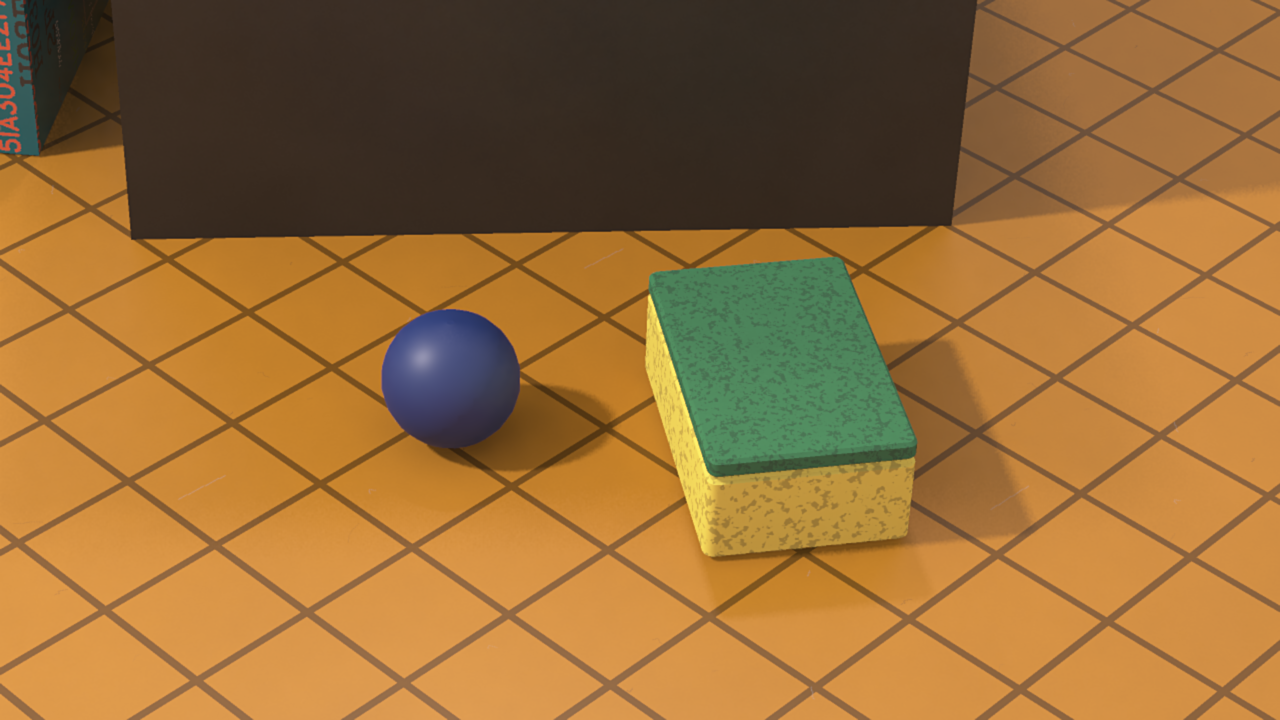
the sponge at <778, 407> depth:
84.2 centimetres.
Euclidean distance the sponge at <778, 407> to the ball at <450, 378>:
9.2 centimetres.
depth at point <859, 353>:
86.3 centimetres.
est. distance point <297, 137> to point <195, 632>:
18.9 centimetres.
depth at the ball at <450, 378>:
85.3 centimetres.
